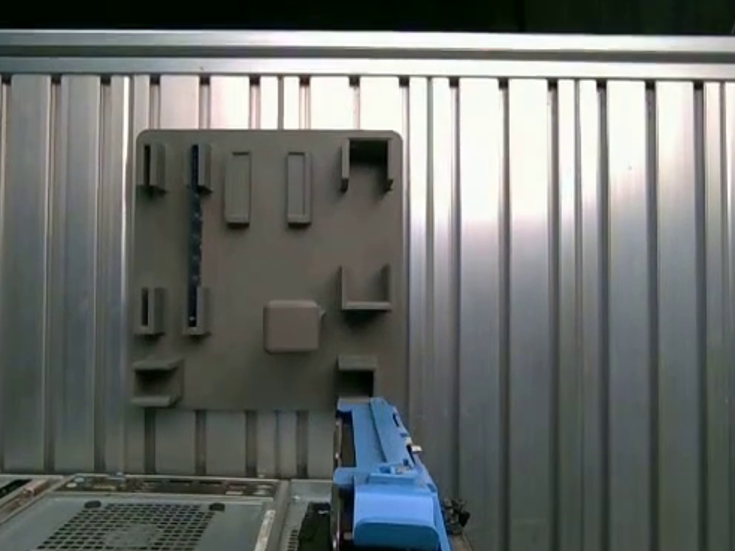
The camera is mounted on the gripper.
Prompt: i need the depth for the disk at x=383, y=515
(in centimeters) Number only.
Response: 12.2

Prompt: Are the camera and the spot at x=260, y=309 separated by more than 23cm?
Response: yes

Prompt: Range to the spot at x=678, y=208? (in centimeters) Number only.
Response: 48.0

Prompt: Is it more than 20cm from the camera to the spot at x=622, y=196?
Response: yes

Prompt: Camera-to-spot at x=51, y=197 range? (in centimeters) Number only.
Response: 45.6

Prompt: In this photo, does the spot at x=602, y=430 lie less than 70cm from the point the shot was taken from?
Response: yes

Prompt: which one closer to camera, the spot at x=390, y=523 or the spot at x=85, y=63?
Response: spot at x=390, y=523

